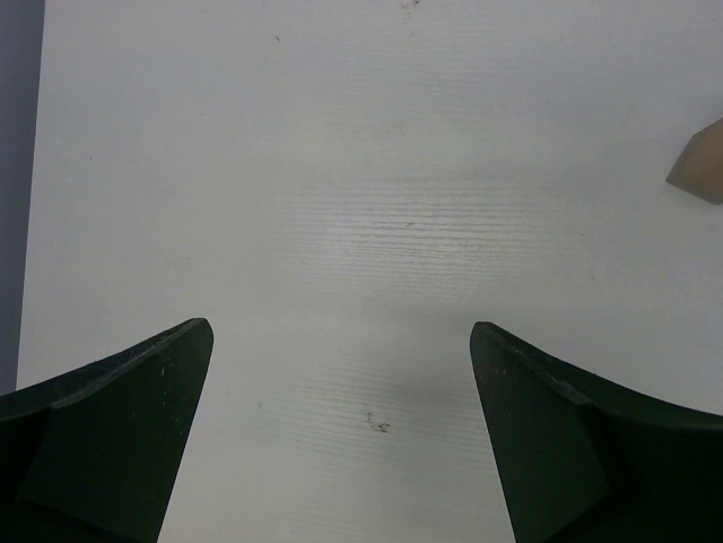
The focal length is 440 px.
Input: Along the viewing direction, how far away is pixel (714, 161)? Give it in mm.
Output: roughly 211 mm
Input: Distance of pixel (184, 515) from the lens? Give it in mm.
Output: roughly 308 mm
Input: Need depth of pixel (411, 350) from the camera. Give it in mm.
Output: roughly 278 mm
